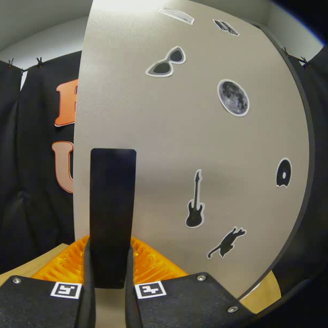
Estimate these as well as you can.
A string stretched from pixel [95, 201] to the cabinet door at [192, 139] would measure 113 mm.
The cabinet door at [192, 139] appears at a camera distance of 173 mm.
Pixel [95, 201] has a depth from the camera of 118 mm.
The 3D distance between pixel [95, 249] and pixel [178, 279] comes to 73 mm.
